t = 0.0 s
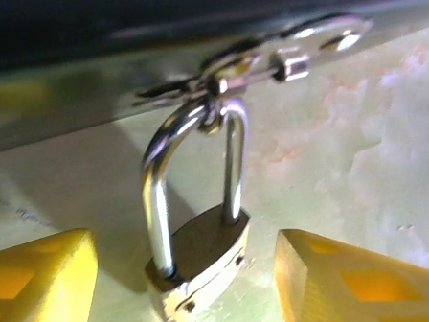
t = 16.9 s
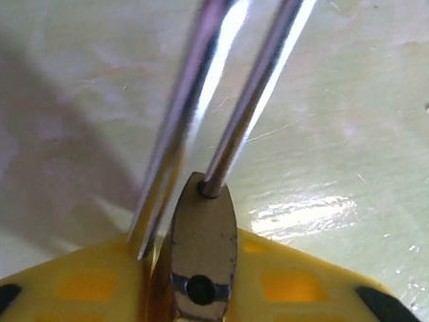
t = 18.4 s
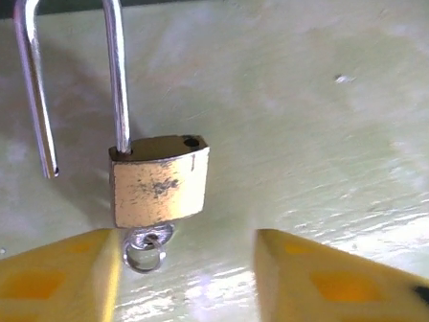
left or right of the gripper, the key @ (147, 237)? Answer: left
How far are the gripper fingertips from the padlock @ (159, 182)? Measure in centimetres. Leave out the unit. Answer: 2.0
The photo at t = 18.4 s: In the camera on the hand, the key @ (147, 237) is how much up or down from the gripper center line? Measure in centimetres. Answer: down by 3.2
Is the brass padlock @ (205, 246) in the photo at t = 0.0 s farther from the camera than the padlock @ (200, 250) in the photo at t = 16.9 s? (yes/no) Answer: yes
